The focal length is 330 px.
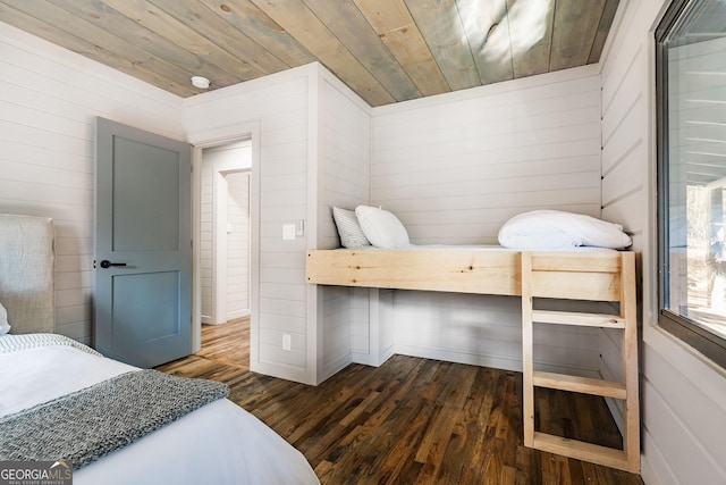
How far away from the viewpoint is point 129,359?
8.18 ft

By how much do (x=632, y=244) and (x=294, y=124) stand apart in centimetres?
224

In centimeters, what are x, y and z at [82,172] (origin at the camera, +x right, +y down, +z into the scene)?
(-201, -50, 237)

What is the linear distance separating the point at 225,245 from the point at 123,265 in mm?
1799

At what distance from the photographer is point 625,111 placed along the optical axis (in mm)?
1741

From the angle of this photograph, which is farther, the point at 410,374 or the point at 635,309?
the point at 410,374

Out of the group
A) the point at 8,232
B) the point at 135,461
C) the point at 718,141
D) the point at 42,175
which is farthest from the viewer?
the point at 42,175

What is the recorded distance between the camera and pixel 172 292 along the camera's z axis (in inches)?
112

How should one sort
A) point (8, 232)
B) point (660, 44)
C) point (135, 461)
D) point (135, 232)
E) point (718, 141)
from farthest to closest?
1. point (135, 232)
2. point (8, 232)
3. point (660, 44)
4. point (718, 141)
5. point (135, 461)

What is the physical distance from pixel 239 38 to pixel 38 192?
165cm

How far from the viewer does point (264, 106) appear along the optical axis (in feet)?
8.63

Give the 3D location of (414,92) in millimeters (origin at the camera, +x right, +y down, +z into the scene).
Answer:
(448, -1300, 2863)

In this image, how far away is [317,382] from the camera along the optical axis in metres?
2.40

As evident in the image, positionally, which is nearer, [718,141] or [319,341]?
[718,141]

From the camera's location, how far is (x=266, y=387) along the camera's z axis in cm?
237

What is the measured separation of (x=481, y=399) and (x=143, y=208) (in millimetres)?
2873

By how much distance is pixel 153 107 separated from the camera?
2801 millimetres

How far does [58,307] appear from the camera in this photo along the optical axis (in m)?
2.22

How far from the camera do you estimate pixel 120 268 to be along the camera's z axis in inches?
97.3

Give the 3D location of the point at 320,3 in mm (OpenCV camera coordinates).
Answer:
(-232, -1299, 1799)

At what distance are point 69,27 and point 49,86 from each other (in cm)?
44

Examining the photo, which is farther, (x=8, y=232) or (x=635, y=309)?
(x=8, y=232)

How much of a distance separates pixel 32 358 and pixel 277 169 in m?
1.79
